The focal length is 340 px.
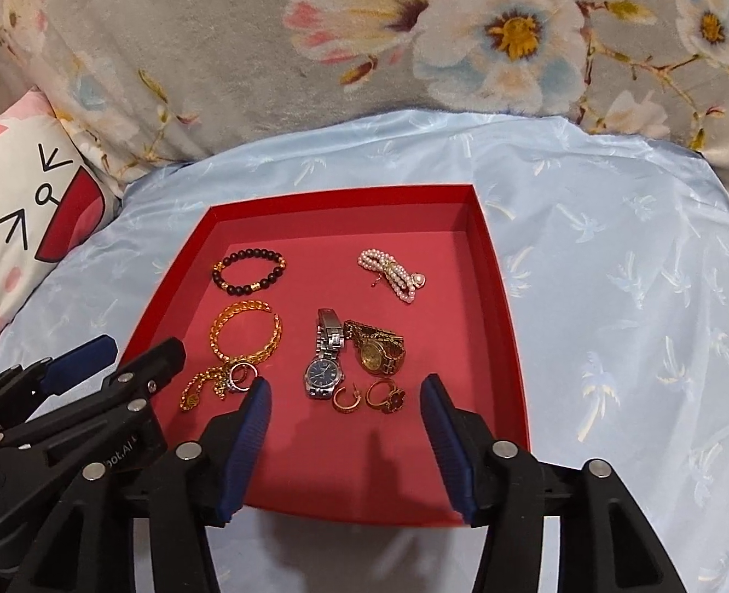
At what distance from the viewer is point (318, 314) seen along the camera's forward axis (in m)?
0.252

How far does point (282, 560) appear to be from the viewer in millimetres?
139

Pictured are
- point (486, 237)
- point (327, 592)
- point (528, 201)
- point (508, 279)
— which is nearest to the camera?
point (327, 592)

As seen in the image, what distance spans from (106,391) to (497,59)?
458 millimetres

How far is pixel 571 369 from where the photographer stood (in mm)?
189

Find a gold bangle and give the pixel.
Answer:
(246,338)

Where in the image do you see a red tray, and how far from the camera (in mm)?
(500, 316), 185 mm

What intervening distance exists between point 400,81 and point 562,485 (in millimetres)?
430

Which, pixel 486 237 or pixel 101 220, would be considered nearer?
pixel 486 237

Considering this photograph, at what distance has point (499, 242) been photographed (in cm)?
27.3

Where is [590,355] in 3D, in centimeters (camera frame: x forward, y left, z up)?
(19.1, -15.4, -3.9)

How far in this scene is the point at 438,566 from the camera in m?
0.130

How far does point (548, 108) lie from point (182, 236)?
19.41 inches

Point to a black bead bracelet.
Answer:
[248,272]

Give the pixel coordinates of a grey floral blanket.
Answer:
(399, 42)

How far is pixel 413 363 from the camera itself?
0.705 feet

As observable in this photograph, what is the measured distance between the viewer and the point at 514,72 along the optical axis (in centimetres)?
31.8

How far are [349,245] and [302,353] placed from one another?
113 mm

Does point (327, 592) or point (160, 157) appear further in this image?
point (160, 157)

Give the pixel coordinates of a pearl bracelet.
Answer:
(393, 272)

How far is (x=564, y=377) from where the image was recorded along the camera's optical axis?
0.187 meters

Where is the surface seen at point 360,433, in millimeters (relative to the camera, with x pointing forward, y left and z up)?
(188, 1, -80)
